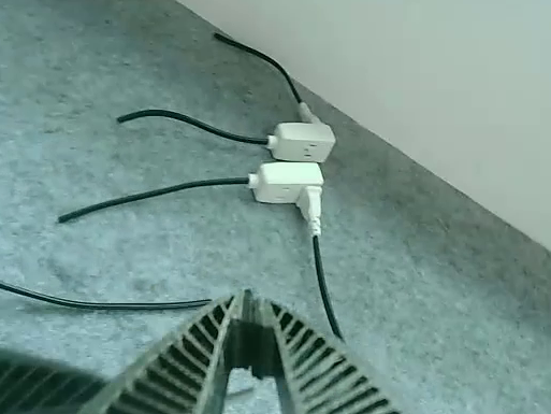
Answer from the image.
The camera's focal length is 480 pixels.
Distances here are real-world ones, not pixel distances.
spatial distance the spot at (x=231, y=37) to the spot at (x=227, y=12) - 25 mm.
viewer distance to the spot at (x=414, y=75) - 469 mm.
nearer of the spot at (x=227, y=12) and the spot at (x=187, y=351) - The spot at (x=187, y=351).
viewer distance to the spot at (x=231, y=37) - 543 mm.
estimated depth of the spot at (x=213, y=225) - 359 mm.
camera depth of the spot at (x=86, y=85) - 392 mm.
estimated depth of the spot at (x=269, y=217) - 379 mm.
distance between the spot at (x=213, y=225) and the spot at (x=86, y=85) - 154 mm.
